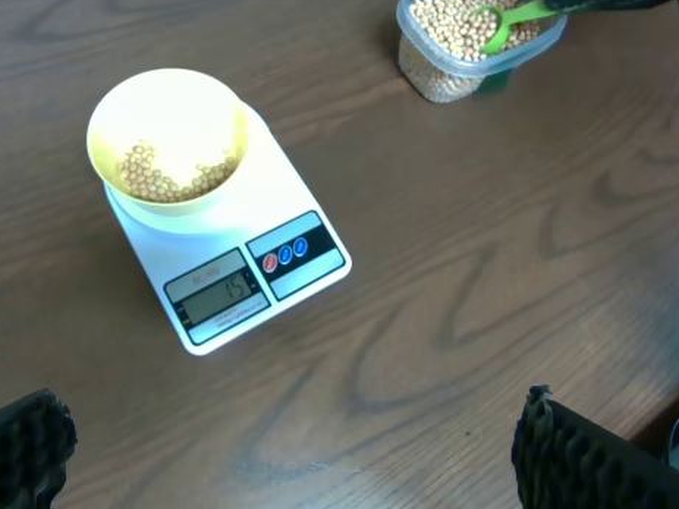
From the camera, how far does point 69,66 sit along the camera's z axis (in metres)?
0.44

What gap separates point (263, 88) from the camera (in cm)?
47.3

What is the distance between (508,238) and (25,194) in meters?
0.43

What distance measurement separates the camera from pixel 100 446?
326mm

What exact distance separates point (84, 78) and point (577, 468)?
504 mm

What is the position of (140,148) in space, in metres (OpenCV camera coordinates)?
(-0.162, -0.086, 0.374)

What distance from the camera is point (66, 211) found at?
387 mm

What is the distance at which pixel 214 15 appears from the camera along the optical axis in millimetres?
499

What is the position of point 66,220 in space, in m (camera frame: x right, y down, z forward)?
(-0.231, -0.029, 0.384)

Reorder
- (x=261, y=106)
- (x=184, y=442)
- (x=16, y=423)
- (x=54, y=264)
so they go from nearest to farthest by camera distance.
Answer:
(x=16, y=423) < (x=184, y=442) < (x=54, y=264) < (x=261, y=106)

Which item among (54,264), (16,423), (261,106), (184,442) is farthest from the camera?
(261,106)

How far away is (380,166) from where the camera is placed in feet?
1.51

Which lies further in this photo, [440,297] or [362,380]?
[440,297]

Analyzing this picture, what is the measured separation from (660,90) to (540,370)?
0.38 meters

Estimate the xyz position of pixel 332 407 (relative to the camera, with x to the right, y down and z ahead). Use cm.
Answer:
(-0.6, 11.8, 36.8)

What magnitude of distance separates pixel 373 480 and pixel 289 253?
184 mm

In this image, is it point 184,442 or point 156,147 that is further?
point 156,147

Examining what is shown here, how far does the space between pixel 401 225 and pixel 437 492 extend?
0.720 ft

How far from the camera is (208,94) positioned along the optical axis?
0.37 m

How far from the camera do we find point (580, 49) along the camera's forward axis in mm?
571

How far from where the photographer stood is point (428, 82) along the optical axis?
18.82 inches

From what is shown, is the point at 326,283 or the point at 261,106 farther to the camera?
the point at 261,106

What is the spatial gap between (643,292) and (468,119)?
0.23m
